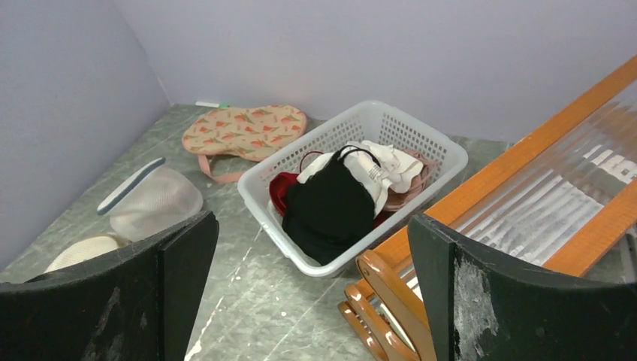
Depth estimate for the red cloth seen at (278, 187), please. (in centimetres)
Around 62.1 cm.

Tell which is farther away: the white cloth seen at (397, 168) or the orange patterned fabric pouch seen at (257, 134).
The orange patterned fabric pouch is the more distant one.

